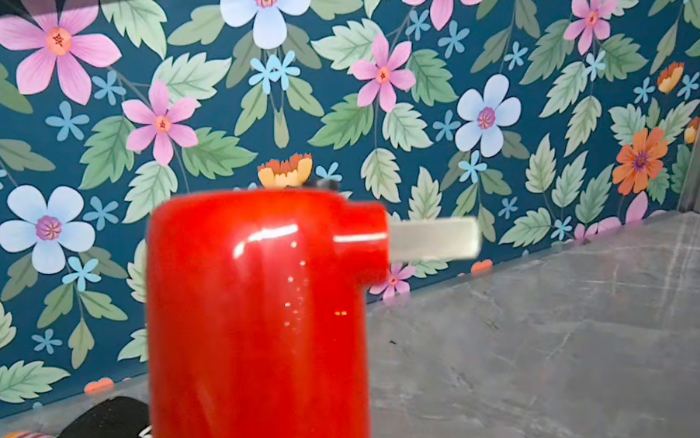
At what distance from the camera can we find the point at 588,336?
1.936 feet

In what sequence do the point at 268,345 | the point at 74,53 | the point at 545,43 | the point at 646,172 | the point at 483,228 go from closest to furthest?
the point at 268,345 → the point at 74,53 → the point at 545,43 → the point at 483,228 → the point at 646,172

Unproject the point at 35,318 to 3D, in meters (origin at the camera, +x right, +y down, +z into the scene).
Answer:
(-0.336, 0.100, 0.511)

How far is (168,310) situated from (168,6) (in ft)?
1.477

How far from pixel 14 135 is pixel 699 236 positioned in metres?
0.829

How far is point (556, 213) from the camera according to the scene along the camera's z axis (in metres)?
0.747

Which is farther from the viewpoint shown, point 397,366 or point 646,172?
point 646,172

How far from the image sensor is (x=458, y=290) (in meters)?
0.677

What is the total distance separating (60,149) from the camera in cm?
46.2

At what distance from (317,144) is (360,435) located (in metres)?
0.504

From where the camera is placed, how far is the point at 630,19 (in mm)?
667

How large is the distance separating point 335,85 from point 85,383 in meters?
0.421

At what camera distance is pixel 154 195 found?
51.5 centimetres

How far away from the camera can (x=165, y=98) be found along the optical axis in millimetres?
483

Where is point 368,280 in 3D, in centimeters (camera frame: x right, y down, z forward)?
(0.2, 0.9, 7.7)

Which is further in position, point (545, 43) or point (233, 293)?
point (545, 43)

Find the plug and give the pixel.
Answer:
[434, 241]

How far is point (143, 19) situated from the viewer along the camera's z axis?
45.0cm
